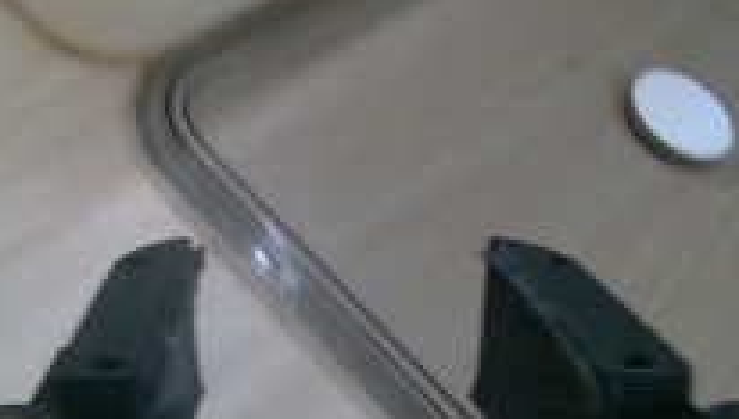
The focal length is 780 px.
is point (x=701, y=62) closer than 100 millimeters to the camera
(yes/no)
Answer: No
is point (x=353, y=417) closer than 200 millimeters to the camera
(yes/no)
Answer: Yes
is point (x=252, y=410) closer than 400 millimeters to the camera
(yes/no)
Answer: Yes
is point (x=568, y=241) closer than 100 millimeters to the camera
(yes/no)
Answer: No
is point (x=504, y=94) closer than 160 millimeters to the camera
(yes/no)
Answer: No
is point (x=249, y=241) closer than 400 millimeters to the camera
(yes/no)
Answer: Yes
